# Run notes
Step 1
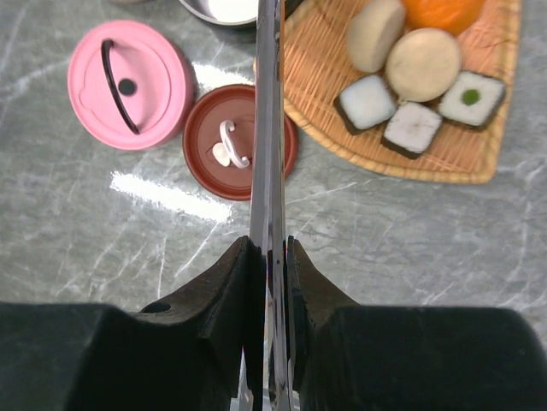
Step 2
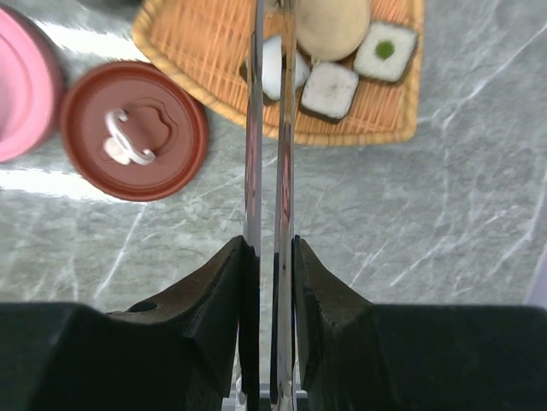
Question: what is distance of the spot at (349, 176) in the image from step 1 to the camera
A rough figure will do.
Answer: Roughly 34 cm from the viewpoint.

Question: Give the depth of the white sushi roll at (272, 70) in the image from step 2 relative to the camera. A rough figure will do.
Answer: Approximately 26 cm.

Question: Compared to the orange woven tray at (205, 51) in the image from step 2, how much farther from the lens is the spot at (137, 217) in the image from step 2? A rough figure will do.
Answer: That's about 5 cm.

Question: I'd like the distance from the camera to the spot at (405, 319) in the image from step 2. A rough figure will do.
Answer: 3 cm from the camera.

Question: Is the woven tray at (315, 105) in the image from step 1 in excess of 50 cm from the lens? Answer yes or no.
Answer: no

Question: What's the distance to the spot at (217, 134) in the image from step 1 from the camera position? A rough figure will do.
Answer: Its depth is about 33 cm.

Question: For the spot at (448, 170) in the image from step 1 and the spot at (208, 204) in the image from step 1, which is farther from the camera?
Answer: It would be the spot at (208, 204) in the image from step 1.

